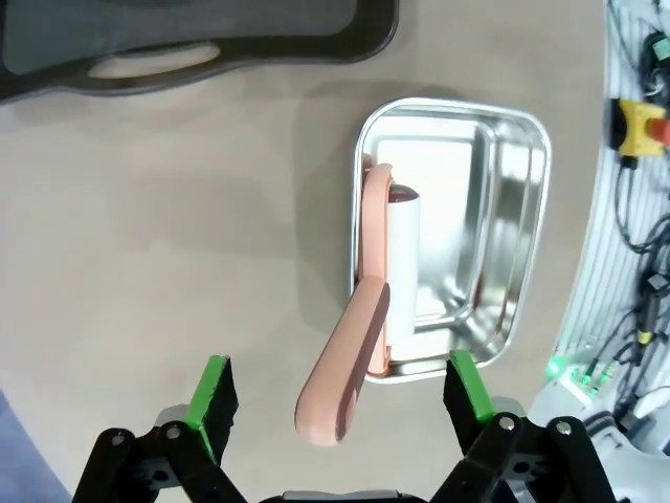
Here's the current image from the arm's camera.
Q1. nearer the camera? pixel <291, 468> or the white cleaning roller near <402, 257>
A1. white cleaning roller near <402, 257>

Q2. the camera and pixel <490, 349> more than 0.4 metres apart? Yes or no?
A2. no

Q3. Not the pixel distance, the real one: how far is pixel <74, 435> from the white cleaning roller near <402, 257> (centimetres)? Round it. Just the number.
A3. 37

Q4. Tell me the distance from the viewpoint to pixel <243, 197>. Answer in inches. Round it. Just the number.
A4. 10

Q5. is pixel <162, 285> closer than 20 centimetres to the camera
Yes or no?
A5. no

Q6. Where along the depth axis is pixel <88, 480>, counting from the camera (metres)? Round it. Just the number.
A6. 0.07

